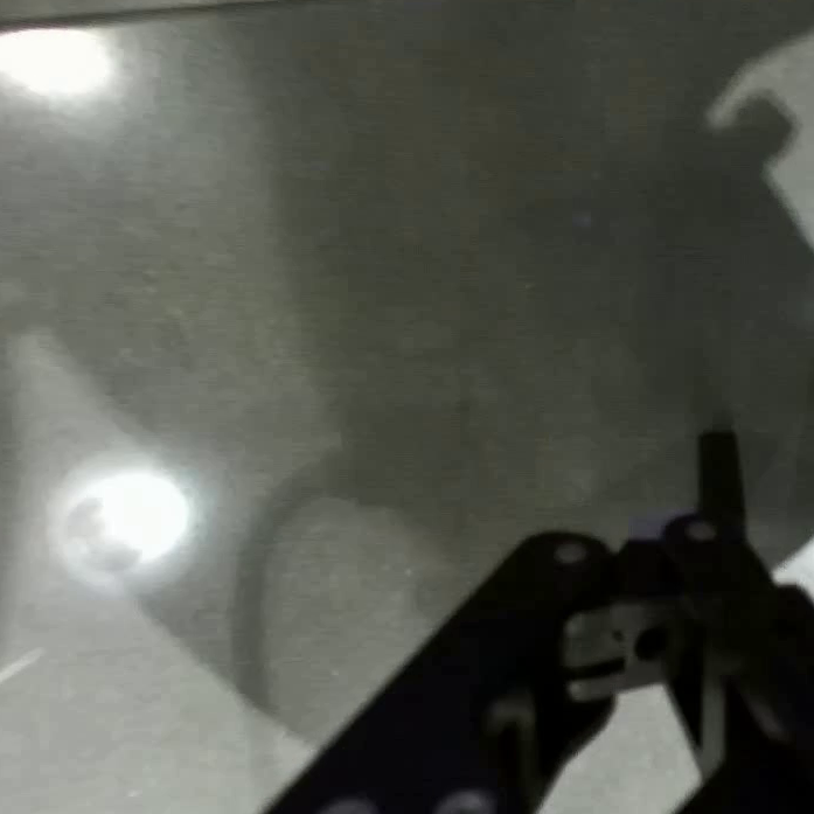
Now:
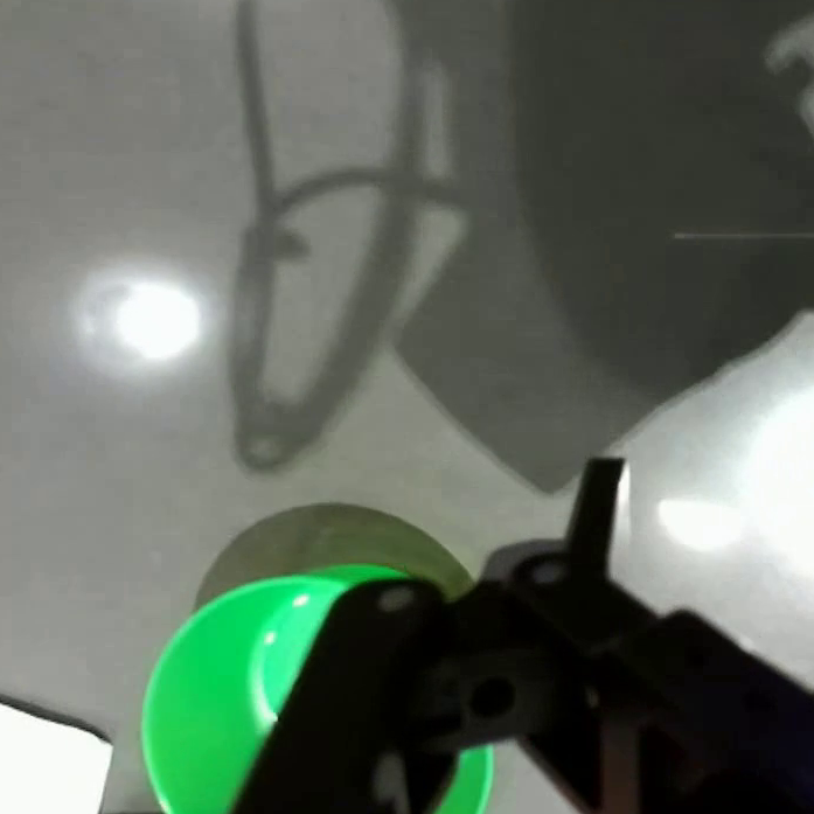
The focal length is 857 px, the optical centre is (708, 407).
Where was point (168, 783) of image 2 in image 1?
out of view
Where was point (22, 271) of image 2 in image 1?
out of view
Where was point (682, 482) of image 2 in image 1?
out of view
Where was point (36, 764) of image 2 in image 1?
out of view
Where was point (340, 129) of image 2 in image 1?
[274, 699]
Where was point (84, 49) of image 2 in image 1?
out of view
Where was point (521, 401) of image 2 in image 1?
out of view
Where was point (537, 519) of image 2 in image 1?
out of view
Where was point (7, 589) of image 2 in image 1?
out of view
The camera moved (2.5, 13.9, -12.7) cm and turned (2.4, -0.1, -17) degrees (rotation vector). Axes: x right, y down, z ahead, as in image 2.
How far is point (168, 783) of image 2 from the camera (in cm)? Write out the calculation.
Same point in image 1: out of view, so can't triangulate
Depth by eye ≈ 28.7 cm
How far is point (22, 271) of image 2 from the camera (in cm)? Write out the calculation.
Same point in image 1: out of view, so can't triangulate
Depth by eye ≈ 31.9 cm
